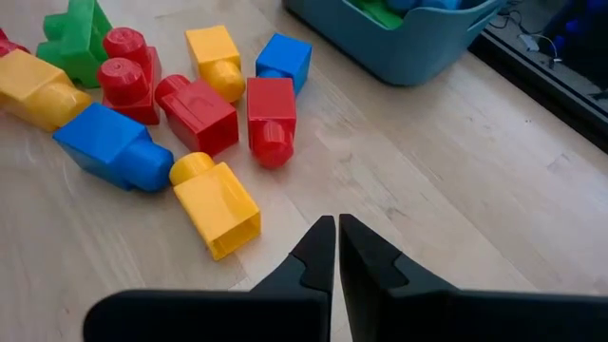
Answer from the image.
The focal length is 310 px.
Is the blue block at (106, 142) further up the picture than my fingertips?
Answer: yes
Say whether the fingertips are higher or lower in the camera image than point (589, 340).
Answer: higher
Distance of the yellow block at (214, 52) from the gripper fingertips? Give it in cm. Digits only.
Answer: 17
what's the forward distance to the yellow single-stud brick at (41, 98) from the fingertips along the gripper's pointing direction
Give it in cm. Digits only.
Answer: 9
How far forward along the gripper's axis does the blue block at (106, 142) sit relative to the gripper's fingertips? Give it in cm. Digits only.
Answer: 7
